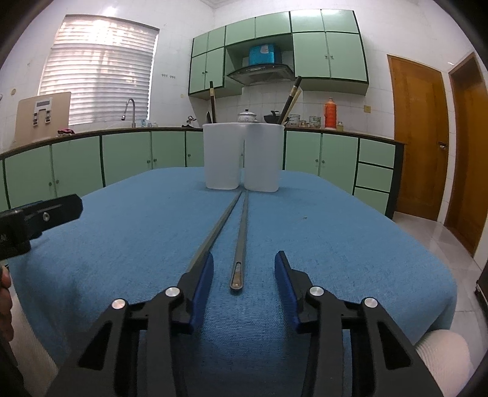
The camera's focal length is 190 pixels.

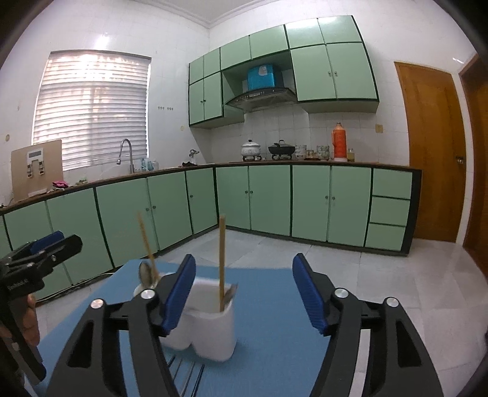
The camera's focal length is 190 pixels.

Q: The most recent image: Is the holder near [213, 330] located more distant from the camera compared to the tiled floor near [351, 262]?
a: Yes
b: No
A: b
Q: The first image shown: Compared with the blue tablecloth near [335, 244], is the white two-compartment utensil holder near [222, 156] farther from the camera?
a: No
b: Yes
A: b
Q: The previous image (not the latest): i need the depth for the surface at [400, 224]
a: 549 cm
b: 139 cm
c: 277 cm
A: b
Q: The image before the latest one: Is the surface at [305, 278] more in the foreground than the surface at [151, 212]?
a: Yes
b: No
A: a
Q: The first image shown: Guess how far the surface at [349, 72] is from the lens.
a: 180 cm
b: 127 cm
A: b
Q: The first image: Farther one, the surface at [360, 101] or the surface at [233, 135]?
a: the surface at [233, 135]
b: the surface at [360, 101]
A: b
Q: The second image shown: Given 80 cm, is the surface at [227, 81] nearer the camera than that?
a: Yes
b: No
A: b
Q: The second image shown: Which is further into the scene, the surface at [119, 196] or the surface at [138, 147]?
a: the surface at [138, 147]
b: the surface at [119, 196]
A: a
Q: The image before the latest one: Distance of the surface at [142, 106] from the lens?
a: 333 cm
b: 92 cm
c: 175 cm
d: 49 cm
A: c
